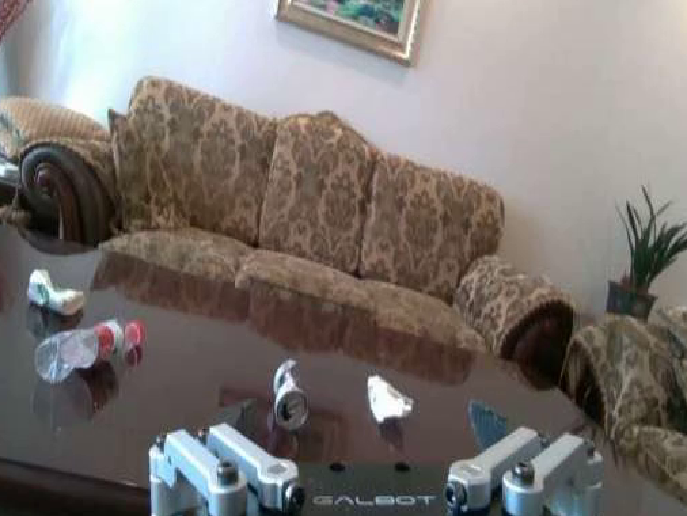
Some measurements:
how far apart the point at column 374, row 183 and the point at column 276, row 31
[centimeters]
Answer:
88
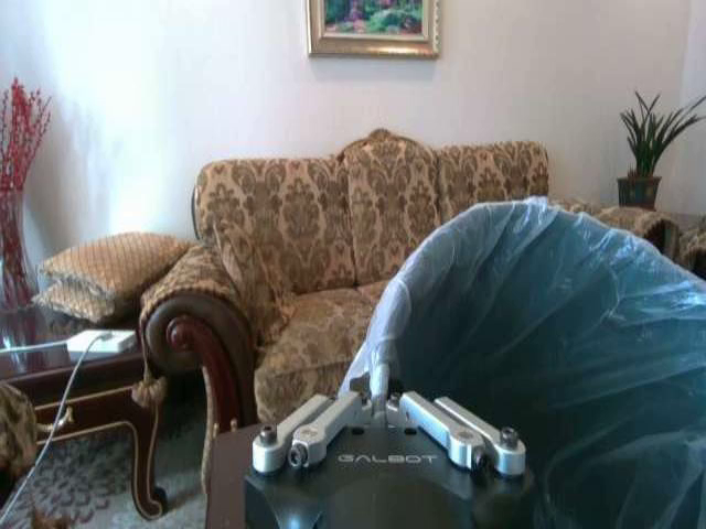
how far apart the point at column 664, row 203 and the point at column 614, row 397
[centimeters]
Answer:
360
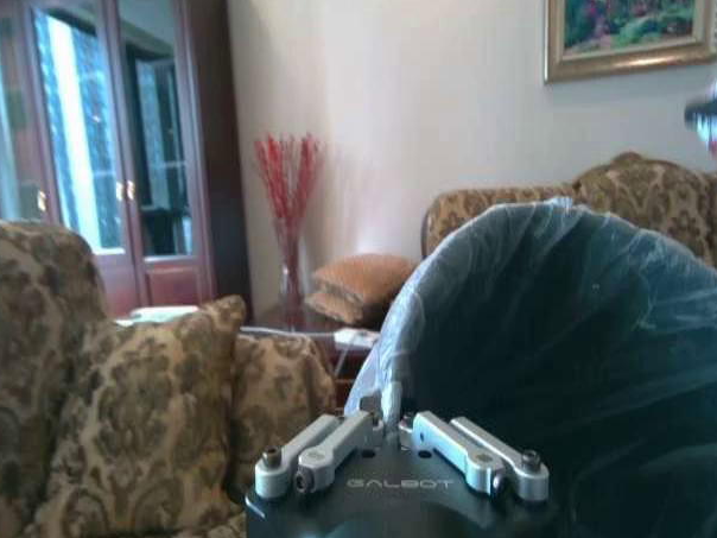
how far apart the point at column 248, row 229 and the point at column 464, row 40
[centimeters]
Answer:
153
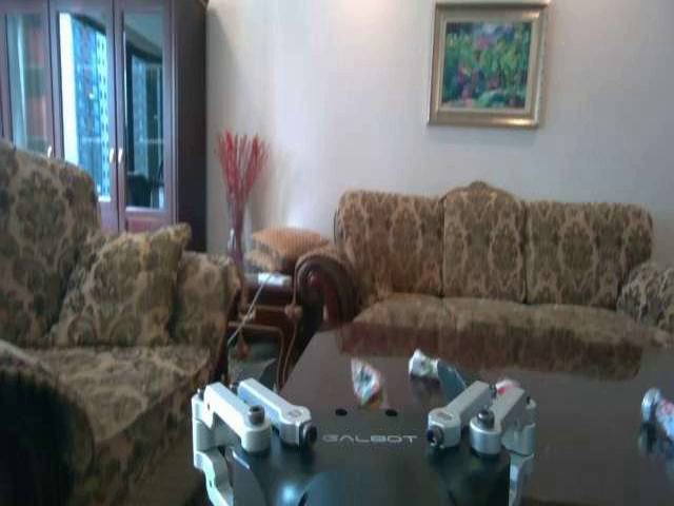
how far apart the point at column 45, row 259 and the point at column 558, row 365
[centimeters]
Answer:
181
